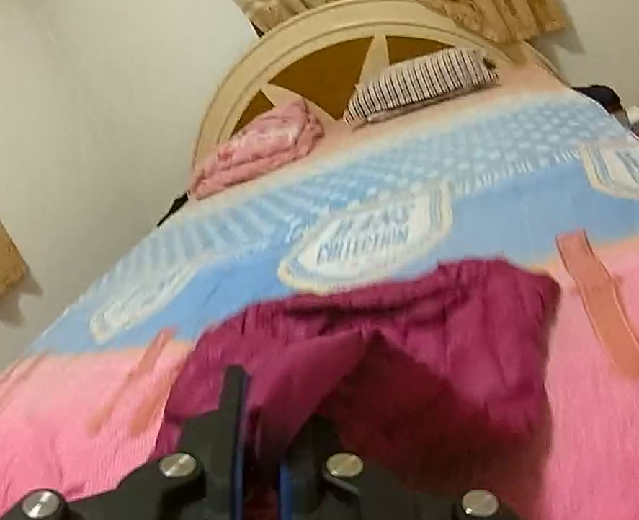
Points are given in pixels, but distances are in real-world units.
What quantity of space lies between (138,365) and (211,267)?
0.331 metres

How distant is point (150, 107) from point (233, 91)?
52.4 centimetres

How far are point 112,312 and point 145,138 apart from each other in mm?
1542

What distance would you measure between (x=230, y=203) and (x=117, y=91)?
127.6cm

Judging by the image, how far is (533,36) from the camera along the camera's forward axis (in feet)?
4.820

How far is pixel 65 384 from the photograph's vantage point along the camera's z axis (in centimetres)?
72.2

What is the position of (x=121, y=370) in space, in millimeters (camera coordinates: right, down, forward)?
(-344, 196, 695)

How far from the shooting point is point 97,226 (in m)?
2.113

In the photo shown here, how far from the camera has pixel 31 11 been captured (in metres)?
1.862

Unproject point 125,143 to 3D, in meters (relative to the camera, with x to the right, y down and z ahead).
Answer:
(-1.098, -0.678, 2.275)

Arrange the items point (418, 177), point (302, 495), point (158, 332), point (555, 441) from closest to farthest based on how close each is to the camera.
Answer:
point (302, 495) → point (555, 441) → point (158, 332) → point (418, 177)

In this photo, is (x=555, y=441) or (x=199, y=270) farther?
(x=199, y=270)

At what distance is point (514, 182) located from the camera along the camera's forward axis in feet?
2.346

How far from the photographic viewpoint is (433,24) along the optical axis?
5.209 feet

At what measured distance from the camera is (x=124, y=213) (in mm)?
2312

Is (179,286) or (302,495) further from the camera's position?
(179,286)

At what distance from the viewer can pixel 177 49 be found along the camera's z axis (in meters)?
1.939

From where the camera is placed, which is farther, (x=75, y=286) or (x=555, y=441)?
(x=75, y=286)

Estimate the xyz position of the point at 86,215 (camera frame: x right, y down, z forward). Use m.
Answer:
(-1.219, -0.241, 2.059)

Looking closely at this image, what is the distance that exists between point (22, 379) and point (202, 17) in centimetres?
178.6

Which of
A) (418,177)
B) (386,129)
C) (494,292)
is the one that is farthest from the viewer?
(386,129)

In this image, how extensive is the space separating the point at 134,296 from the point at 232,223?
35.4 cm

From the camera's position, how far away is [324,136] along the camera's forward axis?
5.854 ft
